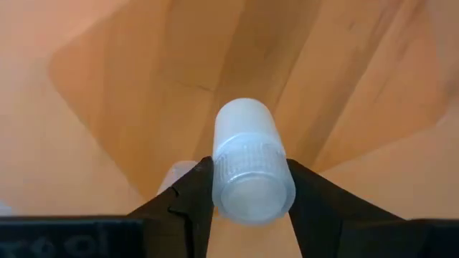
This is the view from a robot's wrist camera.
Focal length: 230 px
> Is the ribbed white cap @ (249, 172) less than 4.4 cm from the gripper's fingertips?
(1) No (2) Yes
(2) Yes
